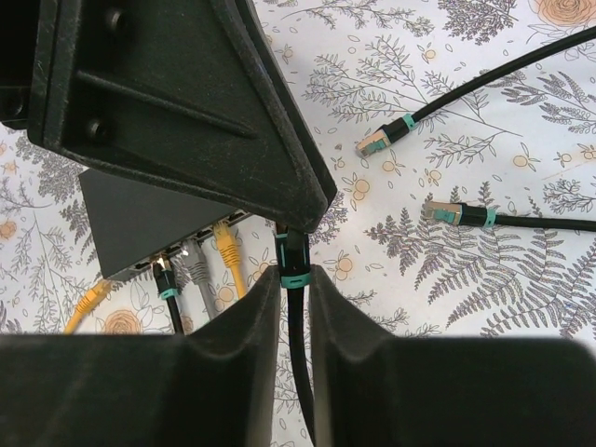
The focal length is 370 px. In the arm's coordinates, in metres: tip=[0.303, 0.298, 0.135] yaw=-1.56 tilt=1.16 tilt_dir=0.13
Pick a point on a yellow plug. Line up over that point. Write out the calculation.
Yellow plug: pixel (224, 237)
Going straight down, the gripper lands at: (294, 274)
Offset right in the picture ≈ -0.083 m
Offset up in the picture ≈ 0.044 m
Picture right, in the arm's axes = (cos(yaw), sin(yaw)) = (cos(-1.56), sin(-1.56)) = (0.011, -1.000)
Picture up, in the arm's axes = (-sin(yaw), cos(yaw)) = (1.000, 0.011)
Move = offset right * picture right + offset up * picture up = -0.083 * (0.011, -1.000) + 0.044 * (1.000, 0.011) = (0.043, 0.083) m
Goal = tip + move = (0.303, 0.298) + (0.043, 0.083) = (0.346, 0.381) m
Distance to move = sqrt(0.043^2 + 0.083^2) = 0.093 m
Lined up already (within 0.02 m)? 0.093 >= 0.02, so no
